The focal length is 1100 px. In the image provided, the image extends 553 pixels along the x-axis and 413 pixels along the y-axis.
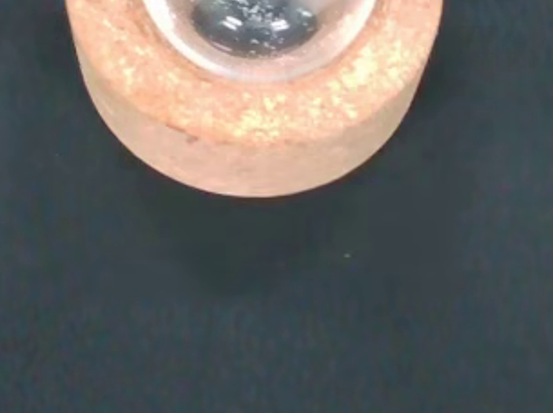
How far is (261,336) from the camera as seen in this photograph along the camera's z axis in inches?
9.13

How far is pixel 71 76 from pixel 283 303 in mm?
70

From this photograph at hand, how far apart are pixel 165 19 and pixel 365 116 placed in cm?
4.4

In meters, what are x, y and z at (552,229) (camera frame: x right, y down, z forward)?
(0.061, 0.005, 0.244)

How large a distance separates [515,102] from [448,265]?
0.044 metres

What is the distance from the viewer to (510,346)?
23.4cm

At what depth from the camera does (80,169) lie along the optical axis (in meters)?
0.242

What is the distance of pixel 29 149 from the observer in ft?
0.797

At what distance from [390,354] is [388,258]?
21 millimetres

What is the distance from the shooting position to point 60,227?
237 millimetres

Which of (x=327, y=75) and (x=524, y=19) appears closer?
(x=327, y=75)

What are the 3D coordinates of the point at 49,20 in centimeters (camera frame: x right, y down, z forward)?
(-5.1, -4.2, 25.4)

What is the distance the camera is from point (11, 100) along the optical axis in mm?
246

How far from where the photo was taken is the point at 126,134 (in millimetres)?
236

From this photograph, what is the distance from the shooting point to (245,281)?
0.773ft

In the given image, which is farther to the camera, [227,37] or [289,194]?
[289,194]
